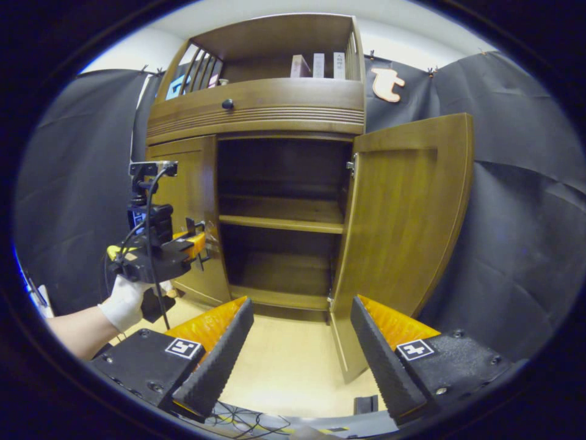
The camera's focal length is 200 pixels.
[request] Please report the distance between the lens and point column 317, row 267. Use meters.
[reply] about 0.583m
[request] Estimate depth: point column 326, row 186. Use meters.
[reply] about 0.612m
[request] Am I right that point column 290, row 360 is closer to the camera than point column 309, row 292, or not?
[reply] yes
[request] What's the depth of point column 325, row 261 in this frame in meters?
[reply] about 0.611m
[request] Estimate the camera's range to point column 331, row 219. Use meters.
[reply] about 0.389m
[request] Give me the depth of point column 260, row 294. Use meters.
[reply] about 0.453m
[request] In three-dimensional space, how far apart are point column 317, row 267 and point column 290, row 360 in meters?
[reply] about 0.333m
